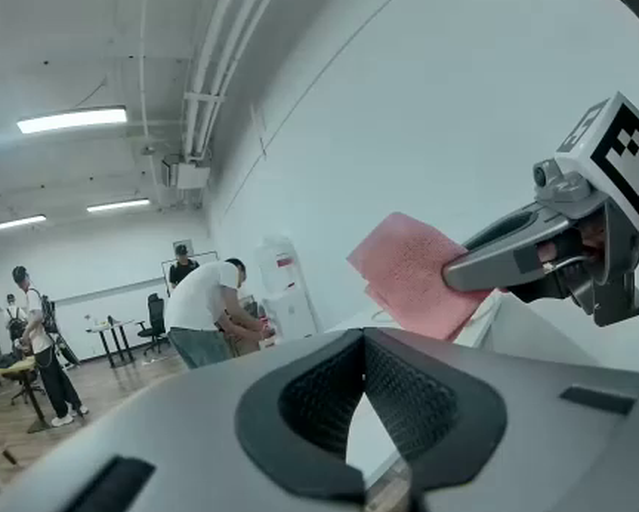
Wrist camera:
For this image, determine the depth of pixel (360, 52). Answer in meters.
~0.91 meters
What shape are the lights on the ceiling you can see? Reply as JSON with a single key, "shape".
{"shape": "long rectangular strips"}
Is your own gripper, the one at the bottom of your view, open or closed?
My gripper's jaws are touching at the far end, but there is a gap between them nearer the camera, so it looks closed with nothing held.
Which object lies further away from the lens, pixel (213, 230) or pixel (241, 153)?
pixel (213, 230)
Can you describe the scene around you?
I'm in a white-walled room with pipes along the ceiling and bright strip lights, and several people are standing or working in the background on the left. Nearby on the right, another gripper with a black-and-white marker on it is holding a pink cloth.
What's the range from the camera to the cloth located at (410, 273)? Answer in meters.
~0.18 meters
what is distance of pixel (172, 164) to the camera
Answer in meters.
~3.04 meters
